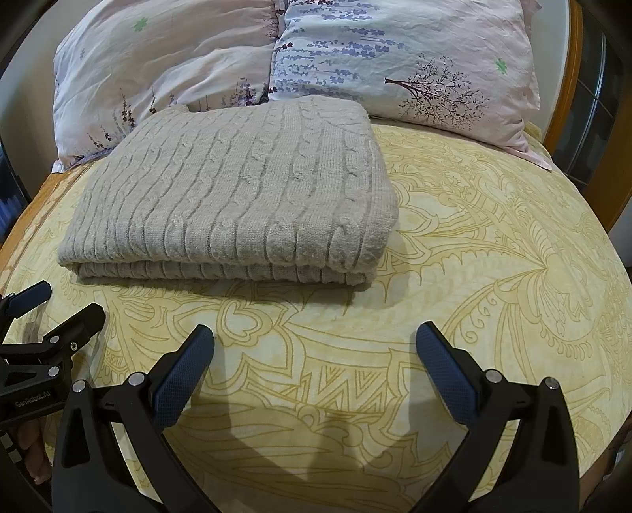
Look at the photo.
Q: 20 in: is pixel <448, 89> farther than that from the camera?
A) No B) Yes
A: A
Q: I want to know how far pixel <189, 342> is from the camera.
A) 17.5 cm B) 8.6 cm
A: B
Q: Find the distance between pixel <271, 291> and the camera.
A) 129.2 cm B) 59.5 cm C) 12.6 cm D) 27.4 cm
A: C
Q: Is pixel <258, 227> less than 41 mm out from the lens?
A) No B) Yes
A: A
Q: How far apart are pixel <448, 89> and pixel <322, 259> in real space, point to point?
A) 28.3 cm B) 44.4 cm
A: A
